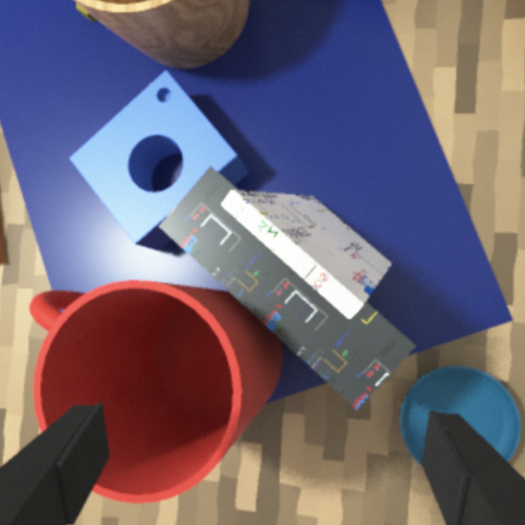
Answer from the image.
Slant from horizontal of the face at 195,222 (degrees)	0
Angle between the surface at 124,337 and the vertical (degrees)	0
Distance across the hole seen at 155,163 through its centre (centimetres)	3.3
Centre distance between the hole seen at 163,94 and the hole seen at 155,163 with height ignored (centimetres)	4.0
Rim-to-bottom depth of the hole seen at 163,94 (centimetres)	0.6
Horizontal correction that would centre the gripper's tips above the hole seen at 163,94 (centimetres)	17.3
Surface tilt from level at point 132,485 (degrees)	90
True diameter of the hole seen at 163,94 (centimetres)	0.9
